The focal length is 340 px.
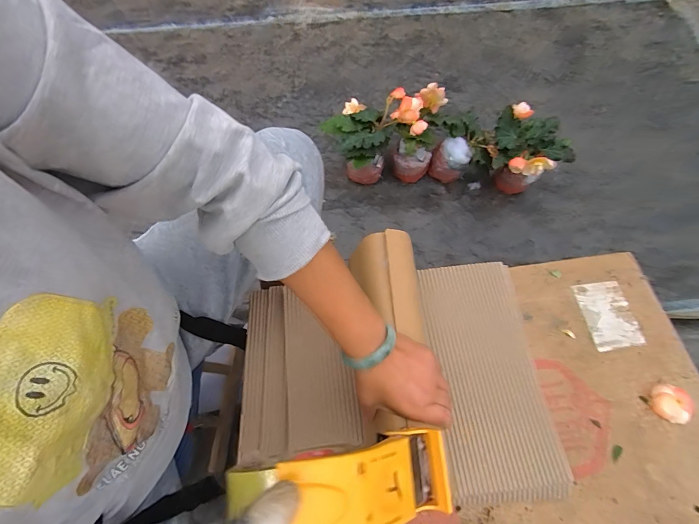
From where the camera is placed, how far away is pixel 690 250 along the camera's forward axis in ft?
2.55

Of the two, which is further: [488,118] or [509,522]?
[488,118]

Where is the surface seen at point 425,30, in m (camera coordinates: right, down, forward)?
(0.282, -0.858, 1.254)

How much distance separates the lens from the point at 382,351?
1.050 ft

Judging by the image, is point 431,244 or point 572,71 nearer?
point 431,244

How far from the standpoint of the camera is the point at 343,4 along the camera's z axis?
1.31 metres

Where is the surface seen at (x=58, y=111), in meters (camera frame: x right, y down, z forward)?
(-0.137, -0.071, 0.159)

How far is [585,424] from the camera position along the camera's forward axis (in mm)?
442

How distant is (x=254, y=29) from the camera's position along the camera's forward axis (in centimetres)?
123.6

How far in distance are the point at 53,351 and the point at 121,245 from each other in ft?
0.35

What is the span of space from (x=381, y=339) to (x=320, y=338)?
0.18 m

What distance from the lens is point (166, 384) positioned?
306 millimetres

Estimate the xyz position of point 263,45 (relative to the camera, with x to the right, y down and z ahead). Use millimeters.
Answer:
(-309, -778, 1214)

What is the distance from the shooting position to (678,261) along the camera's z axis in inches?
30.34

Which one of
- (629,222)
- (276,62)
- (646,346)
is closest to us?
(646,346)

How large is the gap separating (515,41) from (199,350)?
141.2 centimetres

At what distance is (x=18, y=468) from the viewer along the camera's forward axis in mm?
151

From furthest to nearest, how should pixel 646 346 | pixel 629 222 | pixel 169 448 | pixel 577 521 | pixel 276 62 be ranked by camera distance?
pixel 276 62 > pixel 629 222 > pixel 646 346 > pixel 577 521 > pixel 169 448

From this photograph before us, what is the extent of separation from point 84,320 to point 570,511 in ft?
1.74

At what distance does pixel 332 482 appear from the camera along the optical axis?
0.22 m

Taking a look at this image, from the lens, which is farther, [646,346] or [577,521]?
[646,346]

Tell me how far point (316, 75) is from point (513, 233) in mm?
816

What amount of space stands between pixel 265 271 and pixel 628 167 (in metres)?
1.06
